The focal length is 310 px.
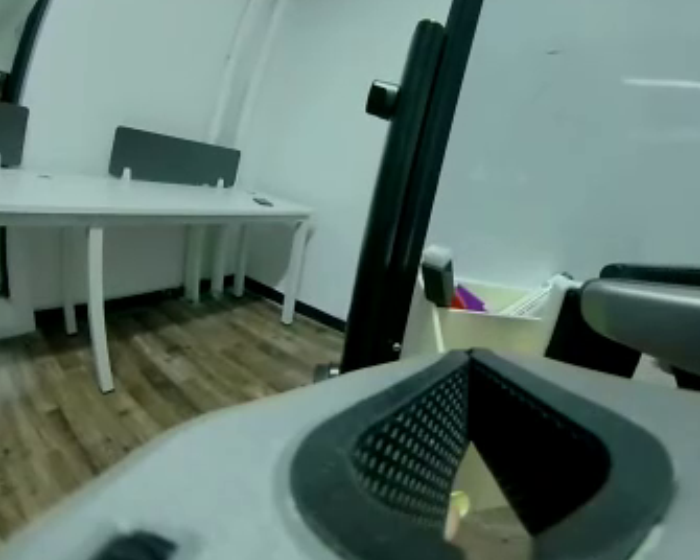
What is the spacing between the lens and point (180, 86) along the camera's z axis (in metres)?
1.612

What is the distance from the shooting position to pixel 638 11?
13.2 cm

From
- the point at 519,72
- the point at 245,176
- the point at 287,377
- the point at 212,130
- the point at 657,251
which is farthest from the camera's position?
the point at 245,176

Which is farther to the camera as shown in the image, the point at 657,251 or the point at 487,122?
the point at 657,251

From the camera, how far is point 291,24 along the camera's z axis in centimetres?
180.8

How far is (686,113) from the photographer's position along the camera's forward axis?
6.31 inches

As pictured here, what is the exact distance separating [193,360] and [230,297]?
78.3 cm

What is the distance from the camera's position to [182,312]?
202.7cm

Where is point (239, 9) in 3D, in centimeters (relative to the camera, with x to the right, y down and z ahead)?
(-82.9, -159.7, 158.0)

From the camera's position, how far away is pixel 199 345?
1.785 meters

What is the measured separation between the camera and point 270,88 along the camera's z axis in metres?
1.991

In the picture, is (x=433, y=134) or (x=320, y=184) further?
(x=320, y=184)

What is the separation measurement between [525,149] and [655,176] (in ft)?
0.486

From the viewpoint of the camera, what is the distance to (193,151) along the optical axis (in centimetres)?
176.0

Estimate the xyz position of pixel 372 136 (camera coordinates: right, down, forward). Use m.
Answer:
(0.103, -0.834, 1.746)

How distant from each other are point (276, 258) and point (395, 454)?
7.615ft

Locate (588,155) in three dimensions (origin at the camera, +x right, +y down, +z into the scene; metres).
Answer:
(0.181, -0.091, 0.182)

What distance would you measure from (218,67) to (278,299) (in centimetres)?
160.2

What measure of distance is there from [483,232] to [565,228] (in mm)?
71

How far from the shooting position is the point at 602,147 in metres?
0.179

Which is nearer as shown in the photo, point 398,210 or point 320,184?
point 398,210

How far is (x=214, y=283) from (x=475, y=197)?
2.336 metres

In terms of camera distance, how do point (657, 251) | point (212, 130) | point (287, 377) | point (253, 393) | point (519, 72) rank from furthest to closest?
point (212, 130)
point (287, 377)
point (253, 393)
point (657, 251)
point (519, 72)
